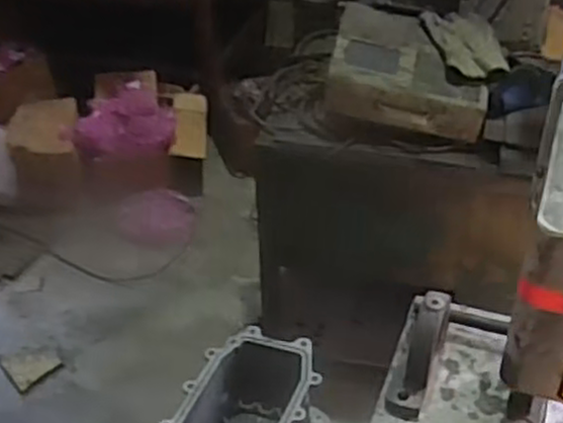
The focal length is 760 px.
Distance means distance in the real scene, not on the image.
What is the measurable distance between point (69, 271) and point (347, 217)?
94.5cm

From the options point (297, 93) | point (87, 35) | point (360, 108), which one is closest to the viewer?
point (360, 108)

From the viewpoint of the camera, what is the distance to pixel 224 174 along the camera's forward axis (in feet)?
8.62

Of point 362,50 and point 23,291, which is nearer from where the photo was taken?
point 362,50

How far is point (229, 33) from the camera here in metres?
2.91

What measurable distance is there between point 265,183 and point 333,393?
669mm

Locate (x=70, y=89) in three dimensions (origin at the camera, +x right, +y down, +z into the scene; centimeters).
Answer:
(-71.8, -41.7, 279.0)

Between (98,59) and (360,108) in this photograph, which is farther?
(98,59)

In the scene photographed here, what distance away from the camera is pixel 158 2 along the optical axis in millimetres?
2618

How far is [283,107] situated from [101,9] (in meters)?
1.28

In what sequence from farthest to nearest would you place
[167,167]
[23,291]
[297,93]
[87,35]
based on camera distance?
[87,35] > [167,167] > [23,291] > [297,93]

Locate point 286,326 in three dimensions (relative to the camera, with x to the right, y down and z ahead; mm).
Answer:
(14, 294, 1959)

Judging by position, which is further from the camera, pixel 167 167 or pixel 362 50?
pixel 167 167

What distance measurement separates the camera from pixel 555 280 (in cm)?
29.9

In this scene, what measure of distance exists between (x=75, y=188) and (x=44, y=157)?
123mm

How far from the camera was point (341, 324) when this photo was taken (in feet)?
6.53

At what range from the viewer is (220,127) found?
2639 millimetres

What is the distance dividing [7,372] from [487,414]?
4.635 feet

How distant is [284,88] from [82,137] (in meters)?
0.94

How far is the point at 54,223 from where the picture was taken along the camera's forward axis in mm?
2300

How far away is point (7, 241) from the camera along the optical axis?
7.383 ft

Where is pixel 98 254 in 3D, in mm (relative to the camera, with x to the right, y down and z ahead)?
(-516, 126, 2273)

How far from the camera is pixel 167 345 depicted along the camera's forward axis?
1951mm
